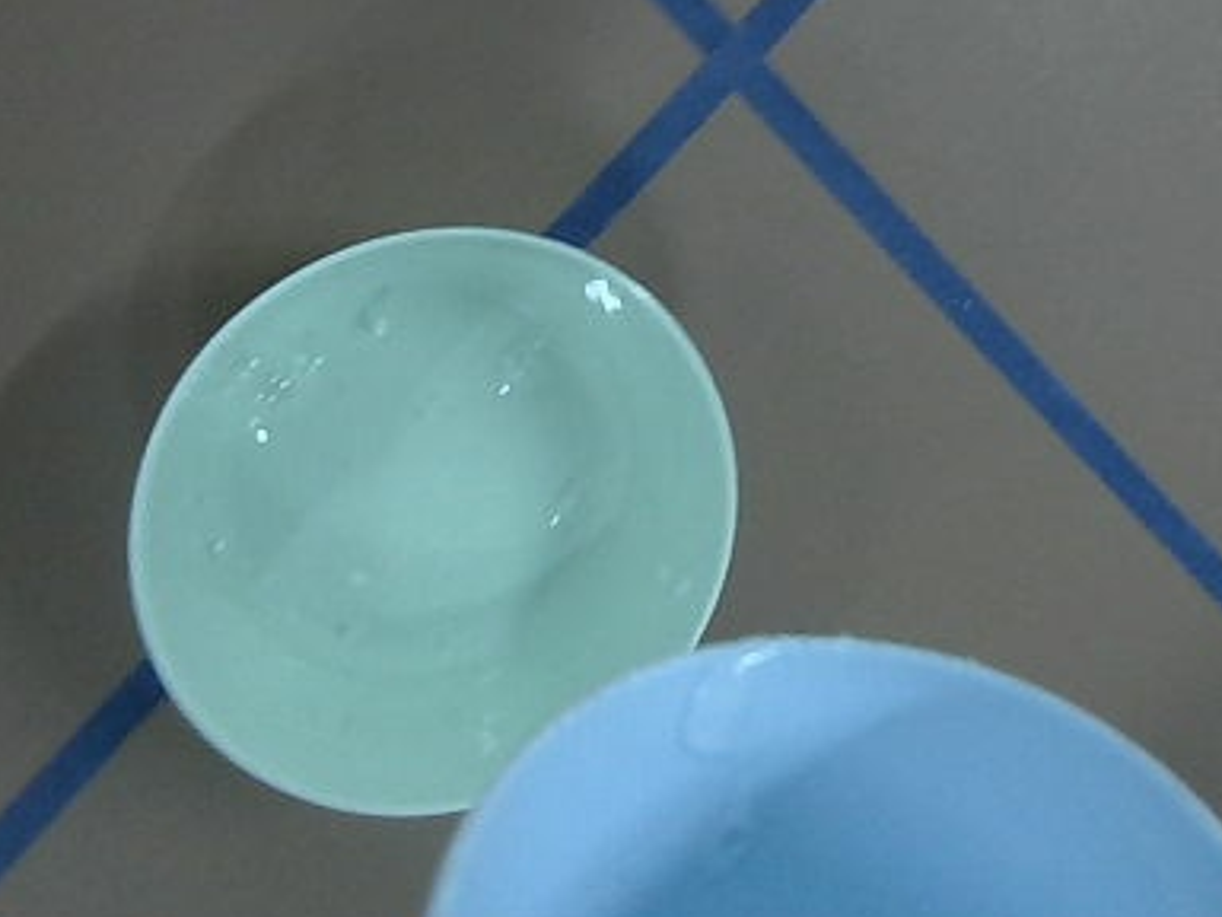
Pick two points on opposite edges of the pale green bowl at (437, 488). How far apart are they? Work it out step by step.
Actual size ≈ 12.1 cm
Edge pixels: (170, 691), (679, 324)
Size in the image = √((679 - 170)² + (691 - 324)²) = 628 px
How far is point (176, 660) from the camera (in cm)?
28.3
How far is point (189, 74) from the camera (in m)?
0.306
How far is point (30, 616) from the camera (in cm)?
31.5
